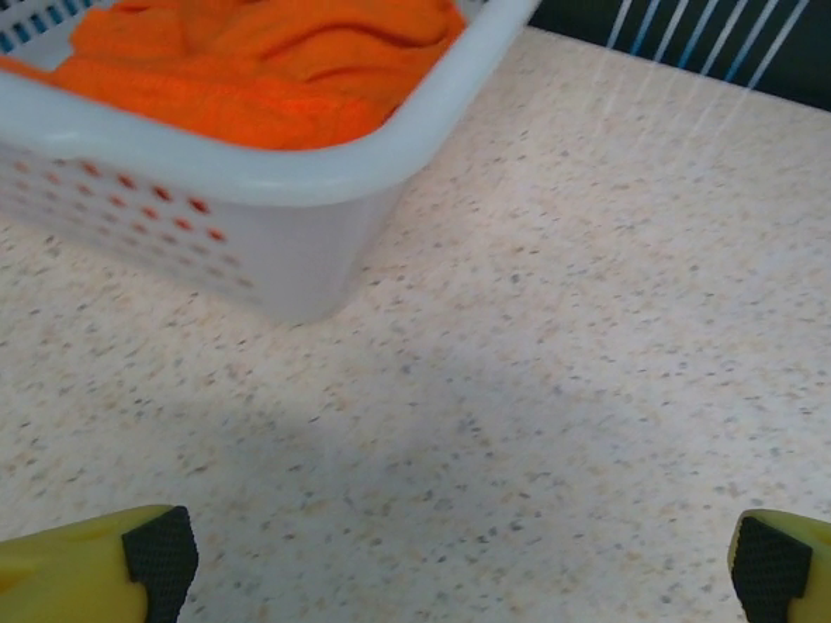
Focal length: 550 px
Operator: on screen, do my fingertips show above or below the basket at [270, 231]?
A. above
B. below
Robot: B. below
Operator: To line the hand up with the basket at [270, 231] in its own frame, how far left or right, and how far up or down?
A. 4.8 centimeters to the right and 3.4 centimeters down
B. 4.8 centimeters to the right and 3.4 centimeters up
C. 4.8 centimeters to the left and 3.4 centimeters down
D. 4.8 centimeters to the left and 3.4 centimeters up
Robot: D. 4.8 centimeters to the left and 3.4 centimeters up
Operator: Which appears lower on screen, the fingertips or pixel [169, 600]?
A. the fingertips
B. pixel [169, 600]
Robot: B. pixel [169, 600]
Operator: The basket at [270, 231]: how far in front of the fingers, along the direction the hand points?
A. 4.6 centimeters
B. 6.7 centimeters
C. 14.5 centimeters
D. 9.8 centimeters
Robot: B. 6.7 centimeters
